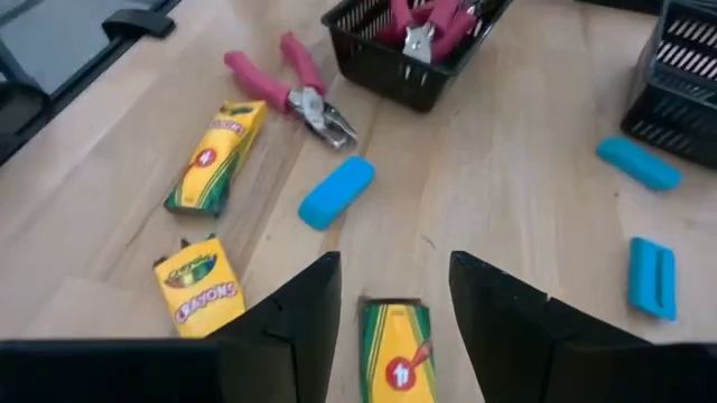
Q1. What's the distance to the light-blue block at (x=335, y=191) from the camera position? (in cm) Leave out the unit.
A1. 24

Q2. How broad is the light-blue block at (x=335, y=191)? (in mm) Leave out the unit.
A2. 25

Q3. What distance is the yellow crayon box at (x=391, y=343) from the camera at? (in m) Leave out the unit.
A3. 0.18

